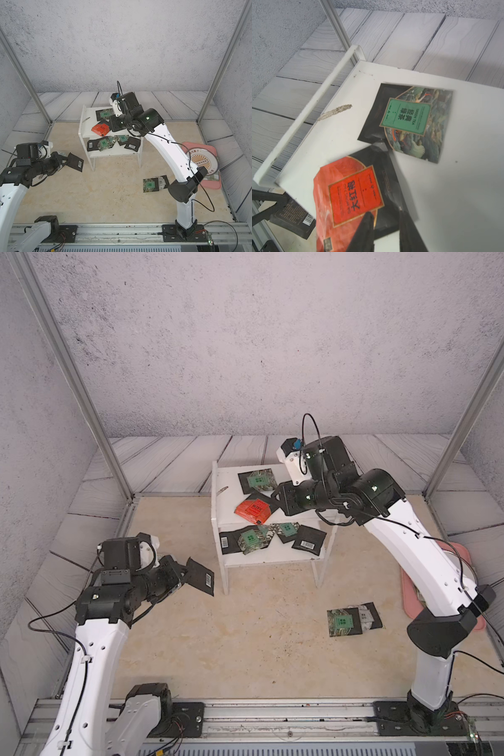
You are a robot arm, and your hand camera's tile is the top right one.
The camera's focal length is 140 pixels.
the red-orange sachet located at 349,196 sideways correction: 4cm left
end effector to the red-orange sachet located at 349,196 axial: 3cm
